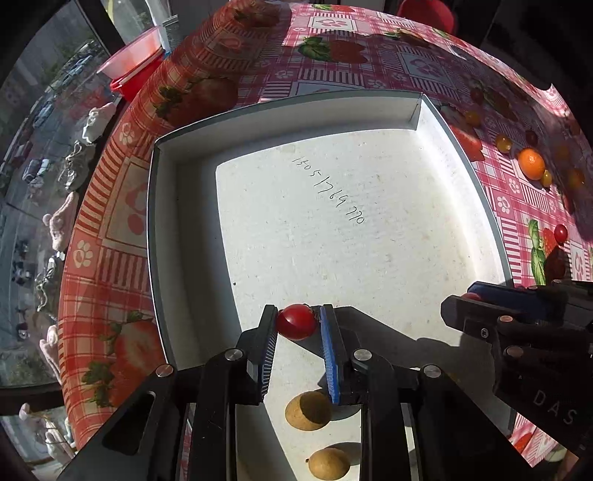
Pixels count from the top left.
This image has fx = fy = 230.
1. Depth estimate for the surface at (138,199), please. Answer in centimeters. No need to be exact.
~14 cm
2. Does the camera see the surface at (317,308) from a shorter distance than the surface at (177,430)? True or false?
False
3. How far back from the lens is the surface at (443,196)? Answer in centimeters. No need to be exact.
~15 cm
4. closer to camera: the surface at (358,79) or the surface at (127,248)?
The surface at (127,248)
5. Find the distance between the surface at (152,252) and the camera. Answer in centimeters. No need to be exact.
~11 cm
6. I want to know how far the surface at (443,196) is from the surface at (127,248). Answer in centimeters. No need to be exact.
~24 cm
